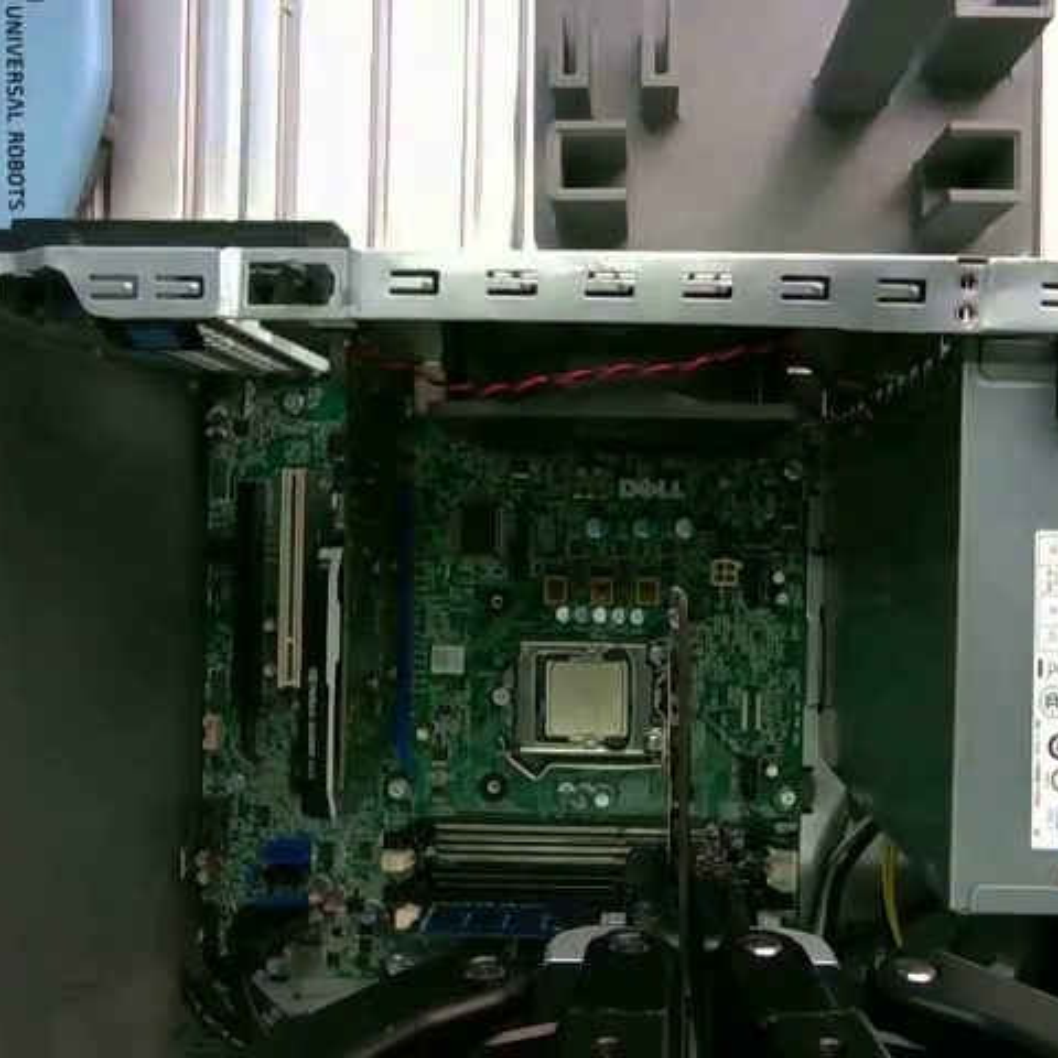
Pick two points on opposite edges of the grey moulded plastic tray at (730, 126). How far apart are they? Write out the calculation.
True span ≈ 19.7 cm
Edge pixels: (530, 126), (1032, 126)
Span in pixels = 1032 - 530 = 502 px
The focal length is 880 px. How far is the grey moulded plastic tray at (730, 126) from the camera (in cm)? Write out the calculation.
Depth = focal length * true span / span in pixels = 880 * 19.7 / 502 = 34.5 cm
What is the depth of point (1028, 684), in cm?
21.1
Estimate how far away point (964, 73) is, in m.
0.355
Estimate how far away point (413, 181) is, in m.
0.366
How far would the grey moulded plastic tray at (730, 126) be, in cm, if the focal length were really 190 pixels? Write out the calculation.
Depth = focal length * true span / span in pixels = 190 * 19.7 / 502 = 7.5 cm
